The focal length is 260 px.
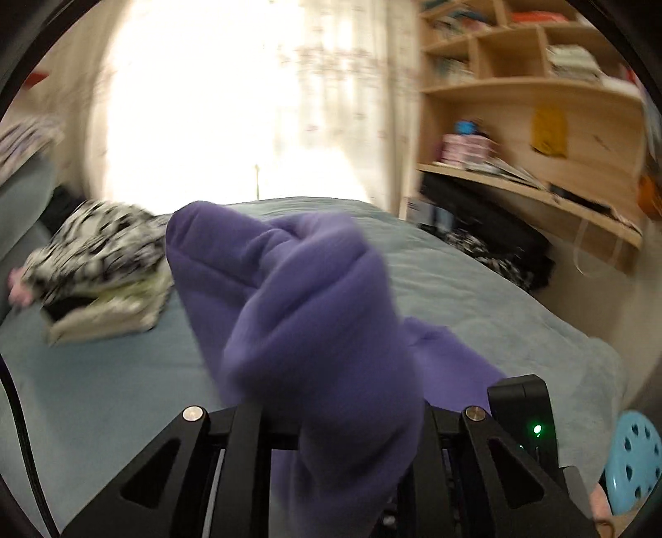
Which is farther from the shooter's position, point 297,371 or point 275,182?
point 275,182

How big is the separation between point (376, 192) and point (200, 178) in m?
0.930

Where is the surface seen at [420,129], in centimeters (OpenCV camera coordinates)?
(49.3, -84.1, 116.1)

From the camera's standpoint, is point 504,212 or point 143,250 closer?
point 143,250

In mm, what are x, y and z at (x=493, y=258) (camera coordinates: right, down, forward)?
(672, -95, 893)

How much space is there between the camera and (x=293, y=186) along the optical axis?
4.122ft

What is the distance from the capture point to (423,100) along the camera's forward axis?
1080 millimetres

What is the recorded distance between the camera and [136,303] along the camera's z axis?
29.6 cm

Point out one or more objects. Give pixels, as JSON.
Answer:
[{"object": "grey-blue bed", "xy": [104, 393]}]

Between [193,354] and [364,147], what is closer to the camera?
[193,354]

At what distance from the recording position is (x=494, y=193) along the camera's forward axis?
3.321 feet

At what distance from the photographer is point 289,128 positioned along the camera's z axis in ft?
3.593

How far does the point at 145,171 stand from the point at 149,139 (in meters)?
0.167

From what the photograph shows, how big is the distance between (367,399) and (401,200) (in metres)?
1.474

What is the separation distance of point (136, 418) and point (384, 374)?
0.901ft

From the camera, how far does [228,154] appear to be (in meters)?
1.068

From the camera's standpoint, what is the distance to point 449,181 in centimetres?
110.5

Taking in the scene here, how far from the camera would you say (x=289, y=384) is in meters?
0.067
